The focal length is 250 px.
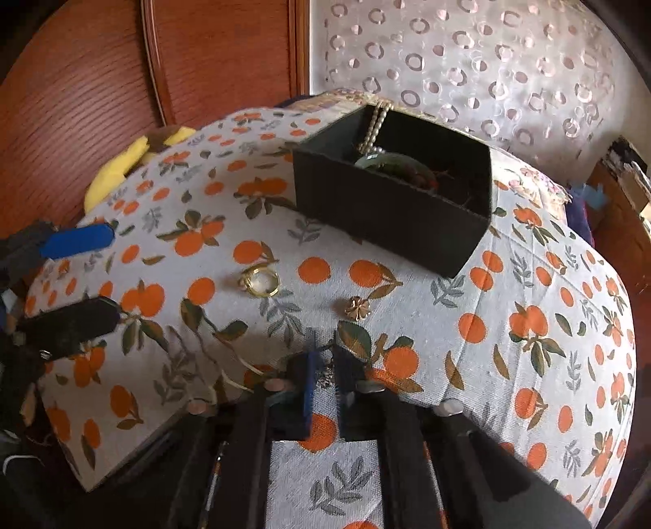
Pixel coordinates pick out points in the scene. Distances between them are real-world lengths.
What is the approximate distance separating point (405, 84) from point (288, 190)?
1.960 meters

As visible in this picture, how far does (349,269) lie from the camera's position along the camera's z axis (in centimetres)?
16.2

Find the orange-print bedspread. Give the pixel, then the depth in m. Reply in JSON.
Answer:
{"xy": [509, 346], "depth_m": 0.128}

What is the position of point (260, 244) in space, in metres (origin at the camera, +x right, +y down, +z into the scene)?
(-0.046, -0.022, 0.174)

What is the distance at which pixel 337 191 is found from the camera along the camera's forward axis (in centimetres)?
15.3

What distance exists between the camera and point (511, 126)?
120.7 cm

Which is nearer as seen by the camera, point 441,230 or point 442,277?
point 441,230

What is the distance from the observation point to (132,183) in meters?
0.235

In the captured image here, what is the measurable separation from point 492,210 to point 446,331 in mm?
153

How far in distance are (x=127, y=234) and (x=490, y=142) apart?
2.136 meters

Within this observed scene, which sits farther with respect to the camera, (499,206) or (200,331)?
(499,206)

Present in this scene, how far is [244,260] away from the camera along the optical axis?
166 millimetres

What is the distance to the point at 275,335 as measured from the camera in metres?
0.137

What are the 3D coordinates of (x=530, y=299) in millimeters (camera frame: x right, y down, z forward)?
(162, 20, 147)

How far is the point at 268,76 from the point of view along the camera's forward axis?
33.20 inches

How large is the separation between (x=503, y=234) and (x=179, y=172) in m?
0.346

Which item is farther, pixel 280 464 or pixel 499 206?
pixel 499 206

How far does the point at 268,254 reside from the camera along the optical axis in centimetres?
16.9
